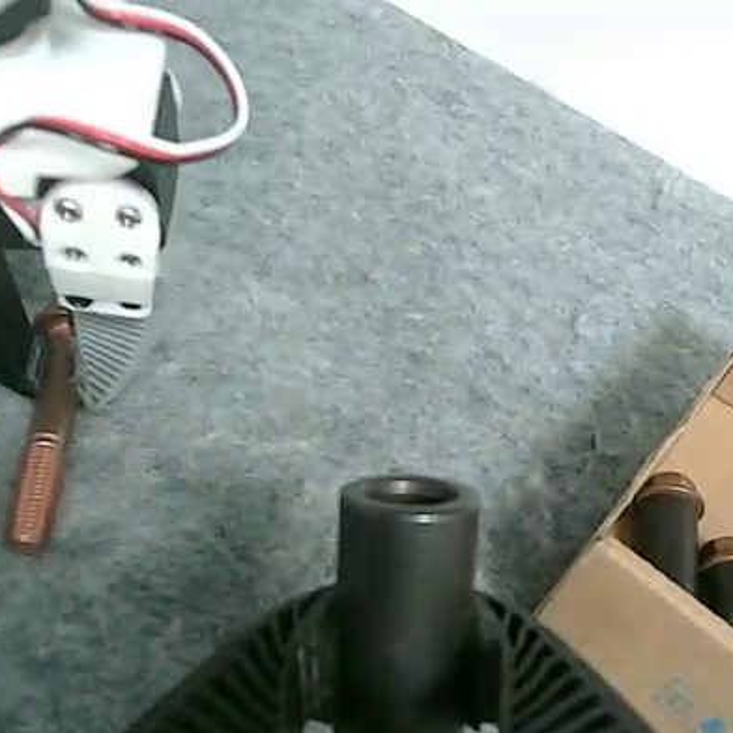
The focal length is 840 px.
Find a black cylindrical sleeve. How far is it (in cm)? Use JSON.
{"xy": [408, 543], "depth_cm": 11.0}
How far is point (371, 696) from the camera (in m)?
0.11
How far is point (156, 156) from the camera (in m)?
0.15
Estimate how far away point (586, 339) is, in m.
0.30
